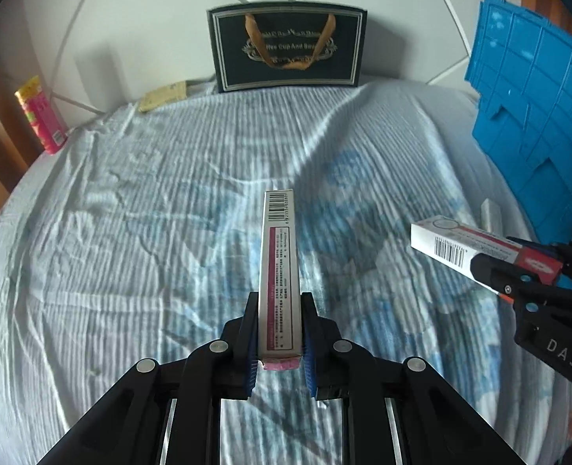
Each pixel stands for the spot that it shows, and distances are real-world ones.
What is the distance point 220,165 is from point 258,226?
104mm

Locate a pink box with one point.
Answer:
(42, 115)

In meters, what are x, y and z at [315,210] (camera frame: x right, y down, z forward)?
(0.029, -0.022, 0.239)

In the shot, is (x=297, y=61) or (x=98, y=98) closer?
(x=297, y=61)

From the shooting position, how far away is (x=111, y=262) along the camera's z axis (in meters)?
0.206

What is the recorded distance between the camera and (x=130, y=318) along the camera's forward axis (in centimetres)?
17.5

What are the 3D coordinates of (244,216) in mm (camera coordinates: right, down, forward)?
(-41, -15, 234)

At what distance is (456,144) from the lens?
325 mm

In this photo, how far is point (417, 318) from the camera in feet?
0.581

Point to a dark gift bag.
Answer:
(288,47)

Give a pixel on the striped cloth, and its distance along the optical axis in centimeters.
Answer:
[148,224], 23.2 centimeters

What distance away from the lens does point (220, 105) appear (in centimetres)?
36.9

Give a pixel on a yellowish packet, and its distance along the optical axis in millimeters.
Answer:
[162,96], 403 millimeters

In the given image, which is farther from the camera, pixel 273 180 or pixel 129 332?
pixel 273 180

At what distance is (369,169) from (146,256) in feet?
0.871

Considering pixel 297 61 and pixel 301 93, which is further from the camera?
pixel 301 93

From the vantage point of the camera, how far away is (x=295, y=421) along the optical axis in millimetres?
136

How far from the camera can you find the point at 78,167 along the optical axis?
301 mm

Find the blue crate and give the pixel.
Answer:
(541,98)

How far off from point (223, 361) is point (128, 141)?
15.98 inches

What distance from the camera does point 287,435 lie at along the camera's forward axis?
0.426ft

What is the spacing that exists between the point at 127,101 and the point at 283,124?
43.6 centimetres
